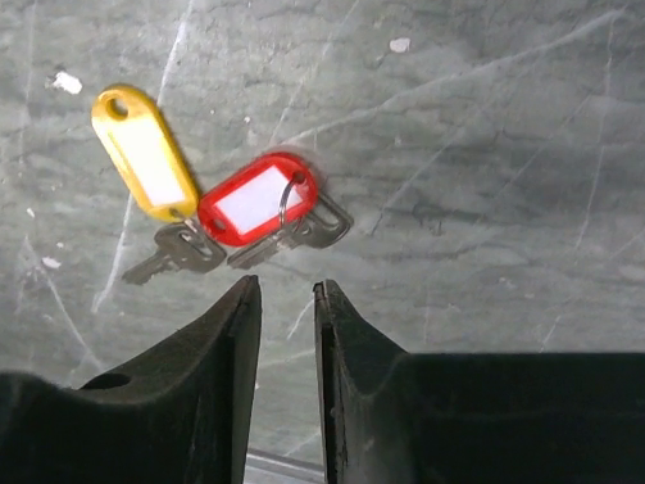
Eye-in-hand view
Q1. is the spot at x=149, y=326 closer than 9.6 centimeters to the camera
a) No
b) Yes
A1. a

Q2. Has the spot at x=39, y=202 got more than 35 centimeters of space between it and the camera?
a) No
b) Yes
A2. a

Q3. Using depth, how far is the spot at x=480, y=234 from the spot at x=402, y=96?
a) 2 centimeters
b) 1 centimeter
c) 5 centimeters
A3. c

